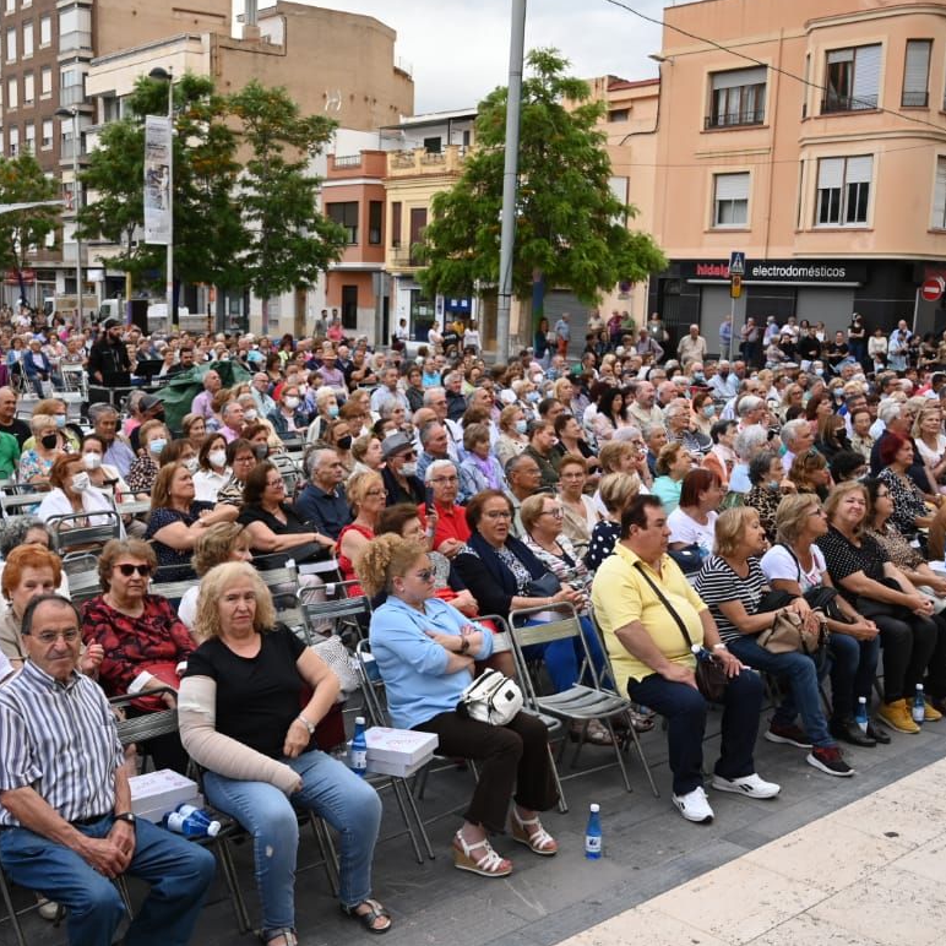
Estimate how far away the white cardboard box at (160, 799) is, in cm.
440.2
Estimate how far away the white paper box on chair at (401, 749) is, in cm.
489.8
